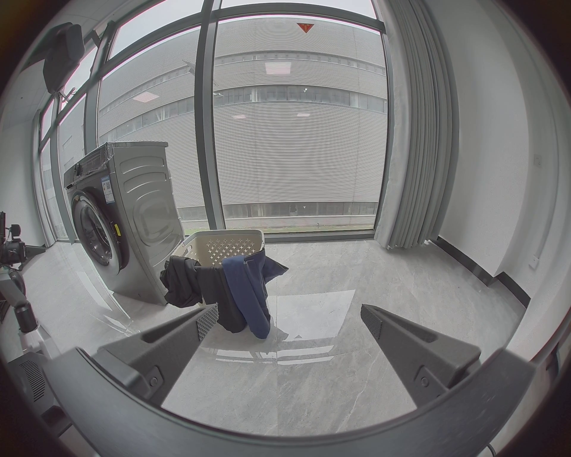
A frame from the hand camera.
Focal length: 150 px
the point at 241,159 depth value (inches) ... 43.3
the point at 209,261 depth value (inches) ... 31.0
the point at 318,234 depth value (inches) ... 52.9
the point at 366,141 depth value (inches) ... 42.5
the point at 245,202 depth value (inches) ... 48.9
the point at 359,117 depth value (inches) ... 39.3
